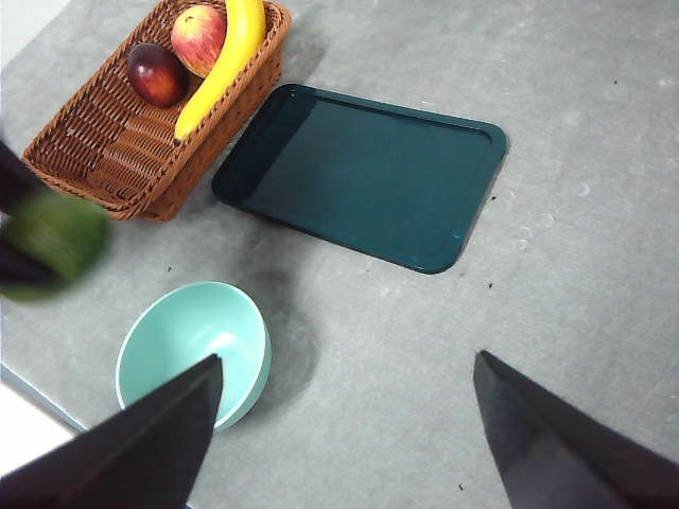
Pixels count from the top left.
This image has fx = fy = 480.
Tell me which is farther from the gripper's fingertips, the dark tray @ column 361, row 175 or the avocado. -> The dark tray.
Pretend the robot grabs the bowl @ column 192, row 339 and brings it to the dark tray @ column 361, row 175. Does the gripper carry it left or right in the frame? -> Right.
Would getting the avocado to the bowl @ column 192, row 339 involve moving it closer to the camera or farther from the camera? -> Farther.
With respect to the picture, does the dark tray @ column 361, row 175 head down or up to reach the bowl @ column 192, row 339? -> Down.
